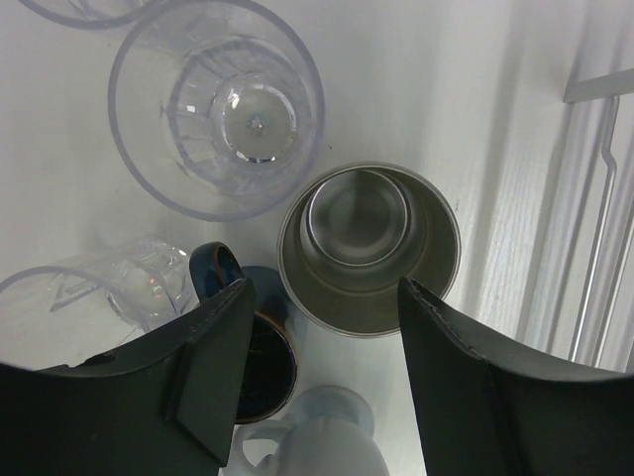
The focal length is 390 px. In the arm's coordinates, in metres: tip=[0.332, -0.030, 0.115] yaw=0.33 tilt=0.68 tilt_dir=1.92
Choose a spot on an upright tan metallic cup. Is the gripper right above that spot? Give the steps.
Upright tan metallic cup: at (369, 249)
Going straight down, the gripper lands at: (328, 241)
Offset right in the picture ≈ 0.026 m
Offset up in the picture ≈ -0.006 m
Picture right, in the arm's axes = (cos(yaw), sin(yaw)) = (cos(0.33), sin(0.33)) = (0.946, 0.324)
Picture up, in the arm's axes = (-sin(yaw), cos(yaw)) = (-0.324, 0.946)
Move = offset right × picture right + offset up × picture up = 0.026 × (0.946, 0.324) + (-0.006) × (-0.324, 0.946) = (0.027, 0.003) m
New position = tip + move = (0.332, -0.030) + (0.027, 0.003) = (0.359, -0.027) m
Length of the move = √(0.027² + 0.003²) = 0.027 m
Lined up (within 0.02 m)? 0.027 ≥ 0.02, so no
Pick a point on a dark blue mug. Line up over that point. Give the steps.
Dark blue mug: at (266, 349)
Going straight down, the gripper lands at: (328, 241)
Offset right in the picture ≈ -0.029 m
Offset up in the picture ≈ -0.043 m
Picture right, in the arm's axes = (cos(yaw), sin(yaw)) = (cos(0.33), sin(0.33)) = (0.946, 0.324)
Picture up, in the arm's axes = (-sin(yaw), cos(yaw)) = (-0.324, 0.946)
Move = offset right × picture right + offset up × picture up = -0.029 × (0.946, 0.324) + (-0.043) × (-0.324, 0.946) = (-0.014, -0.050) m
New position = tip + move = (0.332, -0.030) + (-0.014, -0.050) = (0.318, -0.080) m
Length of the move = √((-0.014)² + (-0.050)²) = 0.052 m
Lined up to begin with (within 0.02 m)? 0.052 ≥ 0.02, so no
